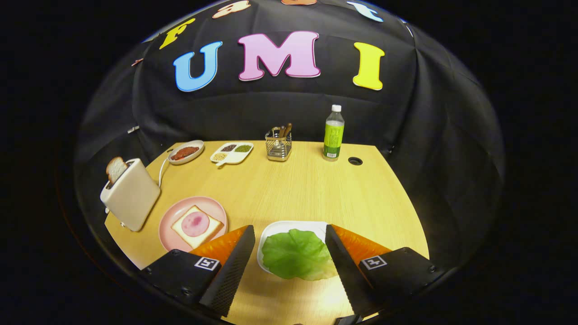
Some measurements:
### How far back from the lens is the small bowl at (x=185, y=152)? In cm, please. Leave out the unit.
58.4

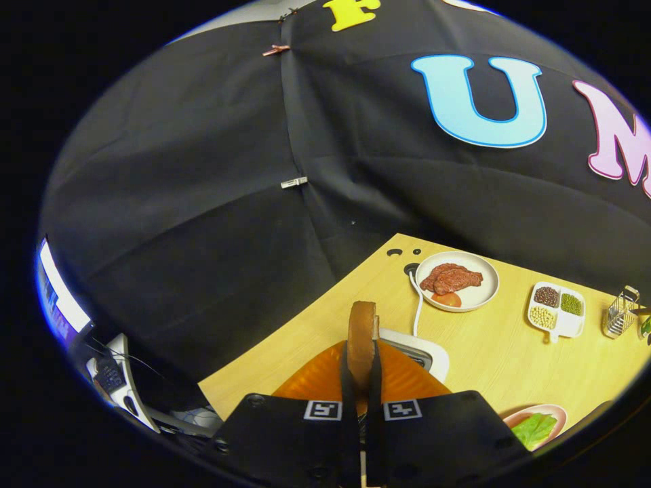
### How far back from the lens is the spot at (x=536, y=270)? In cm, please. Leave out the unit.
41.7

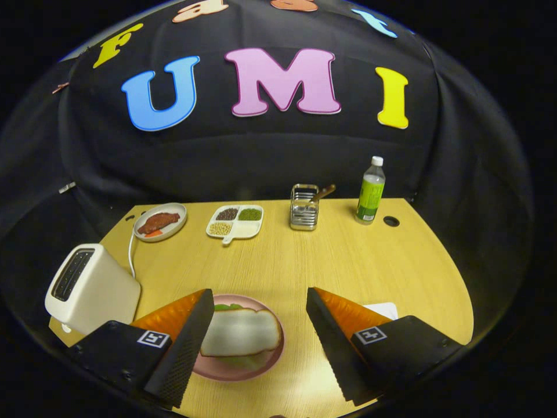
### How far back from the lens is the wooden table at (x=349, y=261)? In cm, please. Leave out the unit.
40.8

